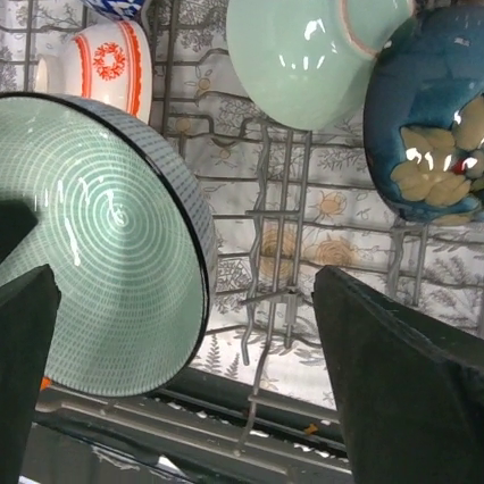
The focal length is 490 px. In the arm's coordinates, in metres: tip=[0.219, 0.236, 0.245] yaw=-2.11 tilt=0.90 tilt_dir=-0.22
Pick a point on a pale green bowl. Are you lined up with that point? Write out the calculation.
Pale green bowl: pixel (320, 3)
Going straight down, the gripper lands at: (198, 271)
Error right in the image ≈ 0.025 m
Error up in the image ≈ 0.127 m
Image right, in the arm's axes = (cos(yaw), sin(yaw)) = (cos(-2.11), sin(-2.11)) = (-0.513, -0.858)
Image up, in the arm's axes = (-sin(yaw), cos(yaw)) = (0.858, -0.513)
Move = error right * image right + error up * image up = 0.025 * (-0.513, -0.858) + 0.127 * (0.858, -0.513) = (0.096, -0.087) m
Goal = tip + move = (0.219, 0.236) + (0.096, -0.087) = (0.315, 0.149) m
Length of the move = sqrt(0.096^2 + (-0.087)^2) = 0.130 m
Lined up (within 0.02 m)? 0.130 >= 0.02, so no
